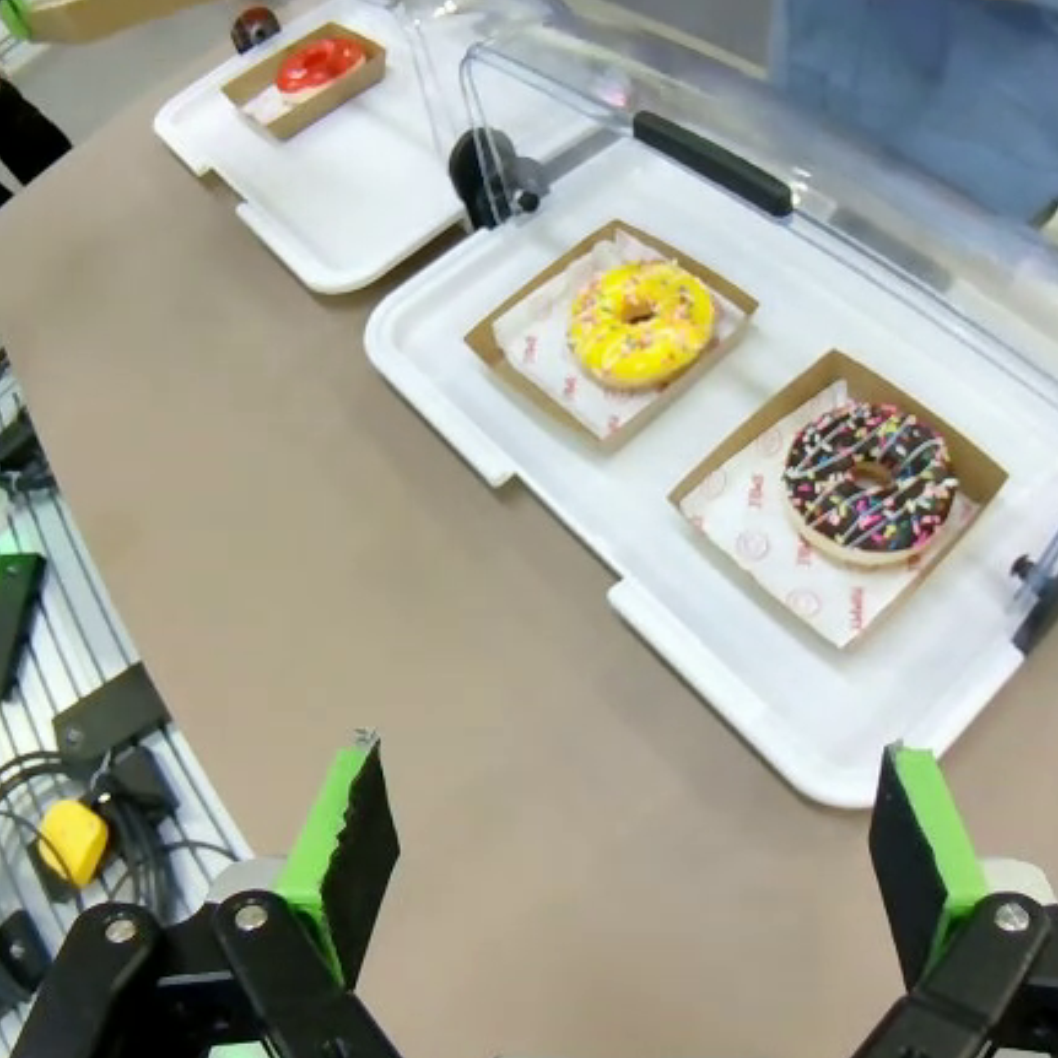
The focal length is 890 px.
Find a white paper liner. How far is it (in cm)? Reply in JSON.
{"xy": [737, 509], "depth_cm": 49.7}
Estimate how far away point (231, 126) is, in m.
0.796
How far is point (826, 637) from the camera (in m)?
0.447
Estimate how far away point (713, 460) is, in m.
0.494
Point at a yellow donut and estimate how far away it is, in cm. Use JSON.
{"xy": [644, 320], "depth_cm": 54.7}
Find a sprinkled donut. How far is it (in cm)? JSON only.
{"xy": [867, 472], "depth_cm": 45.8}
